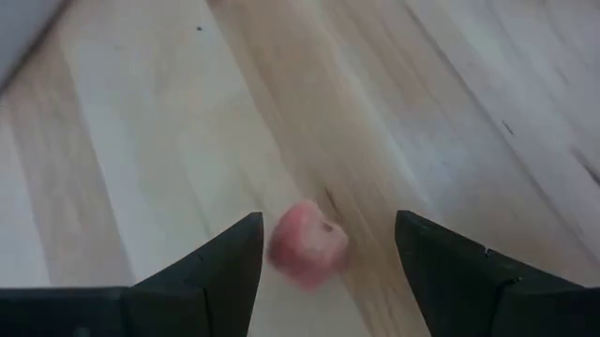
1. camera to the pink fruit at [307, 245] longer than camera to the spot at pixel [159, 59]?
No.
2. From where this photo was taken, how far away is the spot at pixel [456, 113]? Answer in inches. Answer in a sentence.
The estimated depth of the spot at pixel [456, 113] from the camera is 4.6 inches.
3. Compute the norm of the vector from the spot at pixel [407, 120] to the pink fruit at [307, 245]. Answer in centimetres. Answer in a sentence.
A straight line from the spot at pixel [407, 120] to the pink fruit at [307, 245] would be 6.3 centimetres long.
